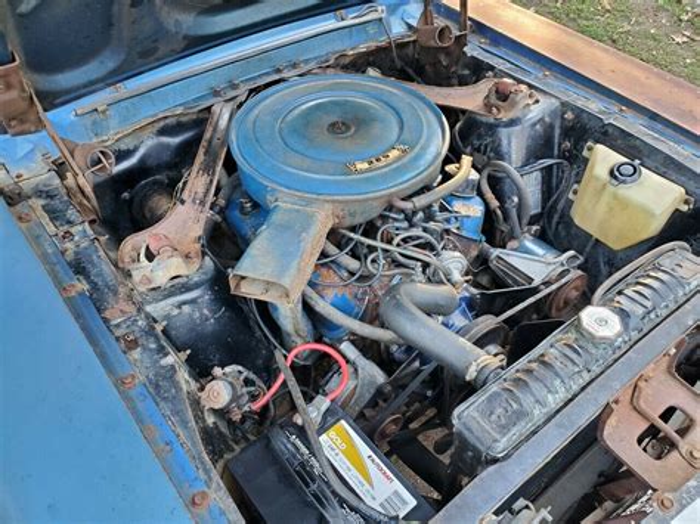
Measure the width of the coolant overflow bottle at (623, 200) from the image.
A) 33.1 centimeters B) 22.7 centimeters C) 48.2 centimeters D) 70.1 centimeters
B) 22.7 centimeters
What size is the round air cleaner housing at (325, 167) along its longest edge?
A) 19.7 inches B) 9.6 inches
A) 19.7 inches
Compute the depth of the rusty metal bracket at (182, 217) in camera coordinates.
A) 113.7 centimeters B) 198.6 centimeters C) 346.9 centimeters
B) 198.6 centimeters
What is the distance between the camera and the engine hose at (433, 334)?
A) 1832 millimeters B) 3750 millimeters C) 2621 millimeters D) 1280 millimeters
A) 1832 millimeters
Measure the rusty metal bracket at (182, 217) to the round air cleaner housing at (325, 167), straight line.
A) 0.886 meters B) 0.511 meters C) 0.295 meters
C) 0.295 meters
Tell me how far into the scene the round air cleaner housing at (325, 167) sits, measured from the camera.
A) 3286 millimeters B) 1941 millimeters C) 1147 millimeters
B) 1941 millimeters
